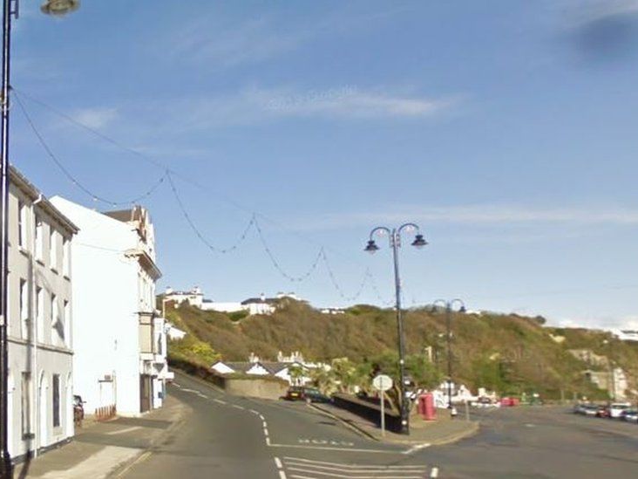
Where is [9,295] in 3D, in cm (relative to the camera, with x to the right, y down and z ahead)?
(-831, 150, 2794)

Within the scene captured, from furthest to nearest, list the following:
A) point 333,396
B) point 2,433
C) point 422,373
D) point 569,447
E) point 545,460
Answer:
point 333,396 → point 422,373 → point 569,447 → point 545,460 → point 2,433

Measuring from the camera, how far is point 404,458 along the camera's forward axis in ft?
101

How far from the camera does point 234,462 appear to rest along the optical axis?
1109 inches

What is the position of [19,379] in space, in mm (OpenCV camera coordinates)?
(-8138, 3816, 28309)

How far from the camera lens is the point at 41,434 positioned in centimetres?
3051

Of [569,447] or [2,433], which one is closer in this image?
[2,433]

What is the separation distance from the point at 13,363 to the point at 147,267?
3301 centimetres

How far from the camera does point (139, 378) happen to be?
180 ft

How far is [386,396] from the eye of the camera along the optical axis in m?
53.8

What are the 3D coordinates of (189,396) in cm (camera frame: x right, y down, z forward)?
(-938, 1138, 7520)

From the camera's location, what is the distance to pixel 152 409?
59.1 meters

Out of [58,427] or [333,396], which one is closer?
[58,427]

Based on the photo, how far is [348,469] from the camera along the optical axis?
87.7 feet

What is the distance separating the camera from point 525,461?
3004 cm

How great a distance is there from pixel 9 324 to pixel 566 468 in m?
15.2

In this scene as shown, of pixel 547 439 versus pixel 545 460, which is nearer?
pixel 545 460

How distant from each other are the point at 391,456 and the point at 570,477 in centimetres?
808

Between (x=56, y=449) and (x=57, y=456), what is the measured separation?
2.28 m

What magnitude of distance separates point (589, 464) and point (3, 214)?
18003 mm

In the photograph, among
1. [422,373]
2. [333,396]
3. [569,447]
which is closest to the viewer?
[569,447]

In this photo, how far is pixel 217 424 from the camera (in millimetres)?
46568

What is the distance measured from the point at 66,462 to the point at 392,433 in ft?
58.6
